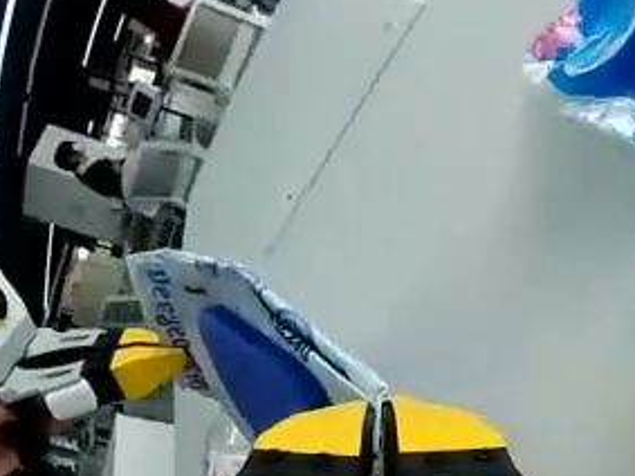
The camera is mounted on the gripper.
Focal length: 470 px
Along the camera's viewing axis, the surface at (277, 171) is 0.56 metres out.
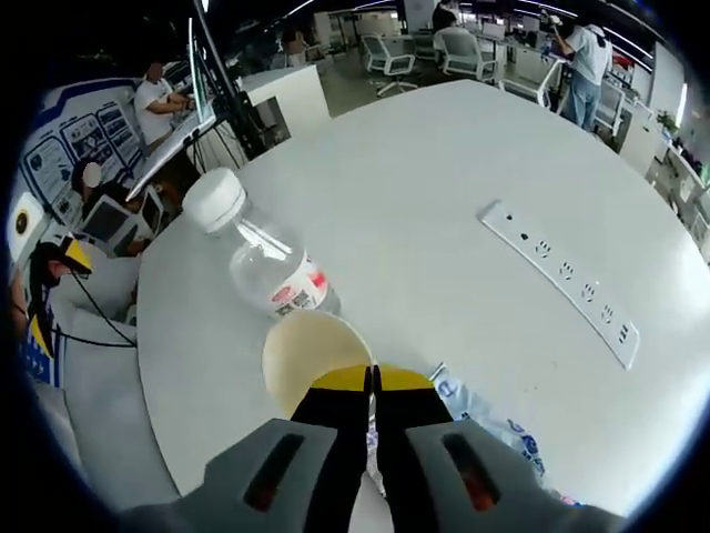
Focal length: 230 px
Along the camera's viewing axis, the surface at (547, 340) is 0.18 metres out.
